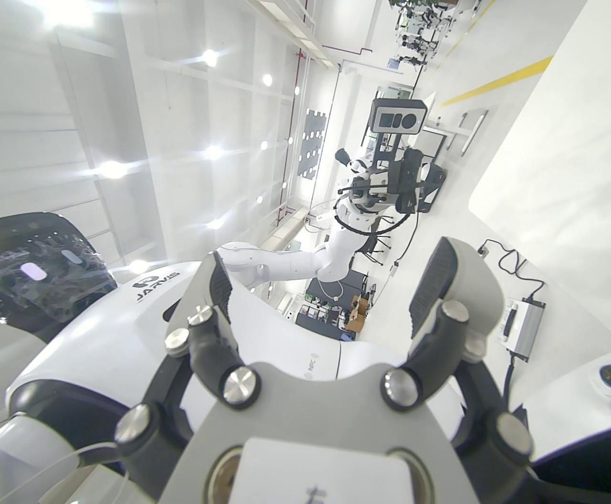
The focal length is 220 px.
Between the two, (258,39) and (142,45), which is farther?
(258,39)

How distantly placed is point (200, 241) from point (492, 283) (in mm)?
6439

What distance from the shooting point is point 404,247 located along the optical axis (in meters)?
3.489

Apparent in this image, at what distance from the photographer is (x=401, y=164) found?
0.197 meters

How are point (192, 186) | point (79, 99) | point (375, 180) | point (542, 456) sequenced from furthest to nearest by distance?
point (192, 186) > point (79, 99) > point (542, 456) > point (375, 180)

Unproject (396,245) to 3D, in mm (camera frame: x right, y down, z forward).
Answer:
(1375, 184, 4004)

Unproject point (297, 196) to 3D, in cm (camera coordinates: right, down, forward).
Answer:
(-107.3, -156.3, 859.1)

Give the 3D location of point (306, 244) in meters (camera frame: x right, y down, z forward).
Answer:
(-0.629, 0.324, 7.870)

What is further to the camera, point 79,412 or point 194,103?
point 194,103

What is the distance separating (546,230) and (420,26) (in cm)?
678.3

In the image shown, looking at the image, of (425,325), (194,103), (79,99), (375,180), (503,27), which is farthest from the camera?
(194,103)

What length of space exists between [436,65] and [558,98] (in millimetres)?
6705

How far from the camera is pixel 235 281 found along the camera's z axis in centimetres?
44.9

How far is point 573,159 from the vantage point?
34.6cm

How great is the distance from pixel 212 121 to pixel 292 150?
11.052 feet

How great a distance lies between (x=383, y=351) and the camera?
0.347 metres

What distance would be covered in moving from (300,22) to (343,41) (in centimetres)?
149.2

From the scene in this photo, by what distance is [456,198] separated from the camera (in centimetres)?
225.5

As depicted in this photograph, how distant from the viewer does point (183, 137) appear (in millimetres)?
4487

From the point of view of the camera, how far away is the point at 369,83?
6.545 metres

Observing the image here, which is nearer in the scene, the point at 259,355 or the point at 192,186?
the point at 259,355

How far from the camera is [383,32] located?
5837mm

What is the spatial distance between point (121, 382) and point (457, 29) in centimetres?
645.8
